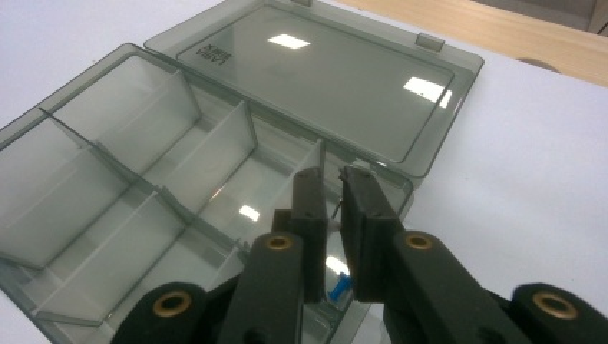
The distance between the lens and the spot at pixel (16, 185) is 7.0 in.
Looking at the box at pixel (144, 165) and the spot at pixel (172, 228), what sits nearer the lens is the spot at pixel (172, 228).
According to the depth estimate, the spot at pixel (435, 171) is 7.6 in from the camera.
